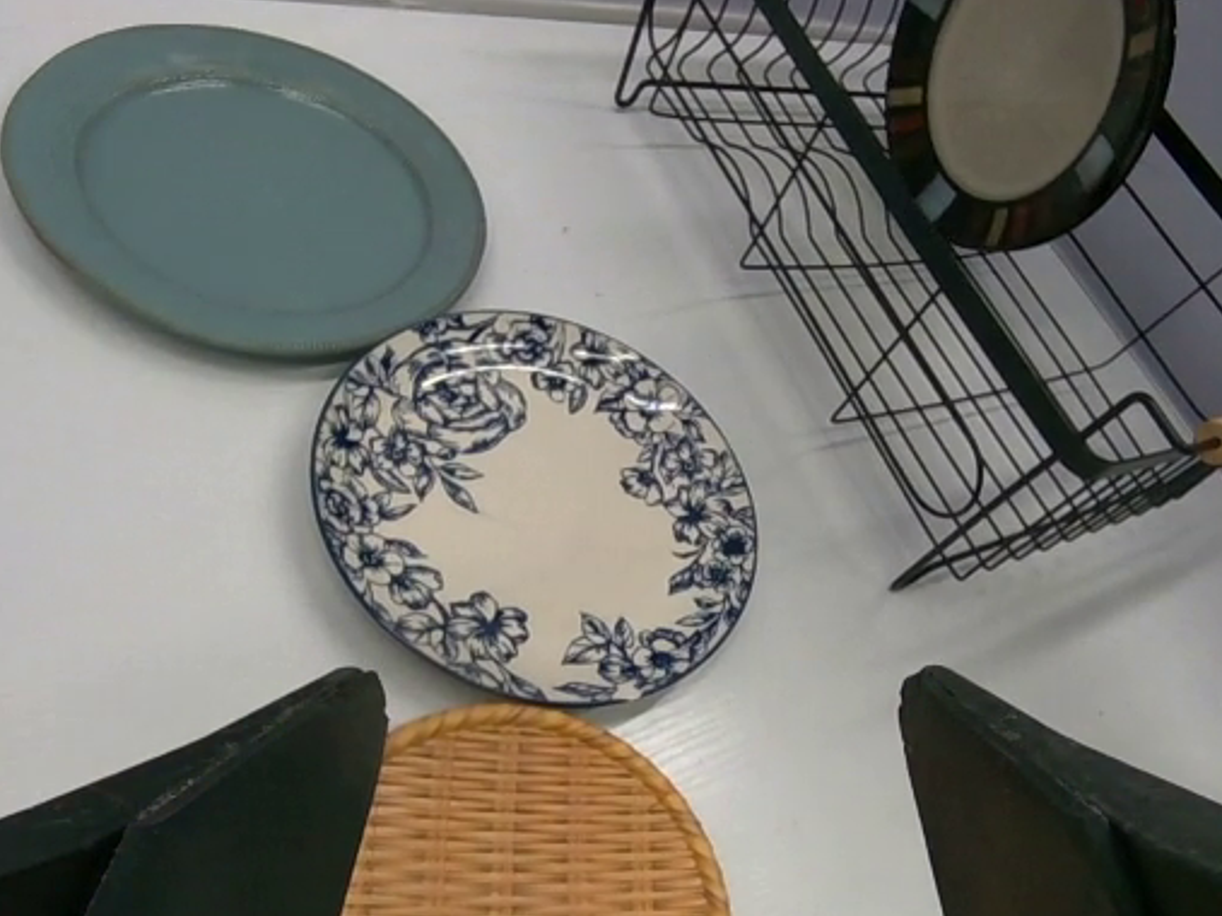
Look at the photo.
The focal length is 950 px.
<question>Along the viewing direction, how far away is the rack?</question>
<answer>42.4 cm</answer>
<question>Give me the depth of the teal plate at column 230, row 179.</question>
<answer>47.1 cm</answer>
<question>how wide the floral plate at column 536, row 505 is?</question>
<answer>21.3 cm</answer>
<question>Looking at this photo, what's the depth of the floral plate at column 536, row 505?</question>
<answer>45.6 cm</answer>
